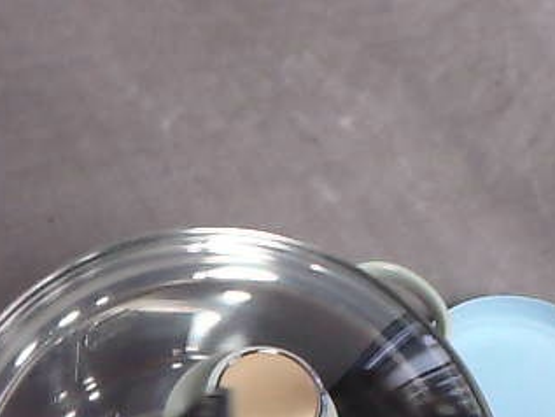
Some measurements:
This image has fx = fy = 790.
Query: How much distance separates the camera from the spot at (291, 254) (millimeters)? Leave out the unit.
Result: 411
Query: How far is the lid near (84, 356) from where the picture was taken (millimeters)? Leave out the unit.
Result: 360
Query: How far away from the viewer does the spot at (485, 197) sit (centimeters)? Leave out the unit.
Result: 66.7
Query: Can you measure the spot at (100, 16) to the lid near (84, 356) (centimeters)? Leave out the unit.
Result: 42.0
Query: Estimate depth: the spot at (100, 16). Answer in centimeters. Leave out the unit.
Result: 70.5
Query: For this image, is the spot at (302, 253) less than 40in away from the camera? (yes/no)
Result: yes
